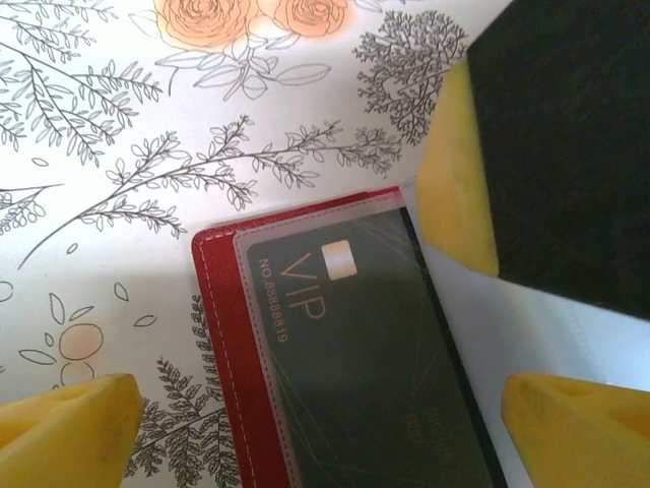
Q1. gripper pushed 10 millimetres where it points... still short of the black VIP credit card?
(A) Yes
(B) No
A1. A

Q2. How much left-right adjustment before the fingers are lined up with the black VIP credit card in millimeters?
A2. 13 millimetres to the right

